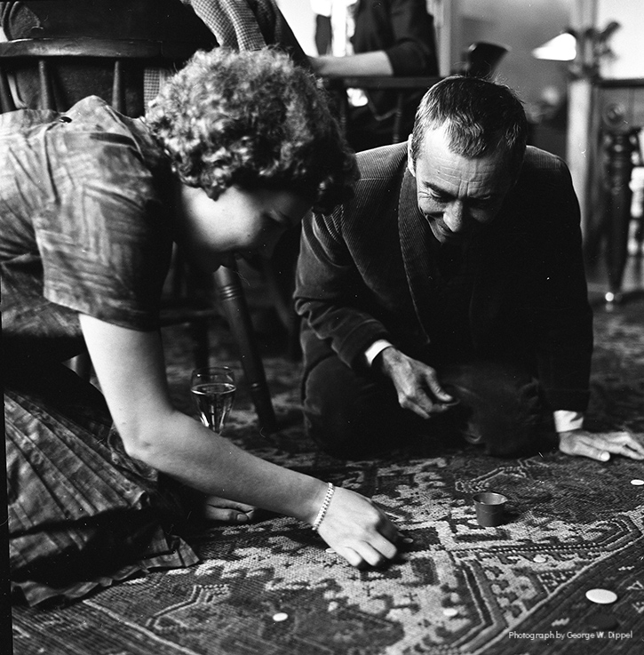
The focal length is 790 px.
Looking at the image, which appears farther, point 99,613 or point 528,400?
point 528,400

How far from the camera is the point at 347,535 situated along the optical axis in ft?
3.47

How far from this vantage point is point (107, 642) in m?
0.91

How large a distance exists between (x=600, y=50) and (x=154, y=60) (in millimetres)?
3566

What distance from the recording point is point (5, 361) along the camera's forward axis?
1.07 metres

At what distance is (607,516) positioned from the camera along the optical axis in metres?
1.24

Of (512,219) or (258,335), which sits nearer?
(512,219)

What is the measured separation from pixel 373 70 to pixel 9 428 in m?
1.39

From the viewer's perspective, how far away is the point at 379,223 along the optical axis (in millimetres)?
1427

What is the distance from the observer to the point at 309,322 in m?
1.59

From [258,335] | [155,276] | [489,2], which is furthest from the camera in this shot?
[489,2]

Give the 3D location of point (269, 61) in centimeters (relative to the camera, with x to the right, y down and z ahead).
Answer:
(-6, -32, 95)

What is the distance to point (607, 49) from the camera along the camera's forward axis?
4.31m

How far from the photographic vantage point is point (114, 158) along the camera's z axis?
0.91 meters

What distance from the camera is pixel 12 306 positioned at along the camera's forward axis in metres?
1.03

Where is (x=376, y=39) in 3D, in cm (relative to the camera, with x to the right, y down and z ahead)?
(16, -83, 229)

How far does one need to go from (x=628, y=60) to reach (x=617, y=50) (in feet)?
0.30

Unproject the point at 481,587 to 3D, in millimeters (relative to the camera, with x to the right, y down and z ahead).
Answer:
(205, 333, 1018)

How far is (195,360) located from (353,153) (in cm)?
100

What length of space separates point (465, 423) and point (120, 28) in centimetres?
99

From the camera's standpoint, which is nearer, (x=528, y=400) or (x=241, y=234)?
(x=241, y=234)

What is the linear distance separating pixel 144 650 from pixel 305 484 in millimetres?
283

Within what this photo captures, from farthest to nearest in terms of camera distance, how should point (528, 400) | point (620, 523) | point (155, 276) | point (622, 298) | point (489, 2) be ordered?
point (489, 2), point (622, 298), point (528, 400), point (620, 523), point (155, 276)
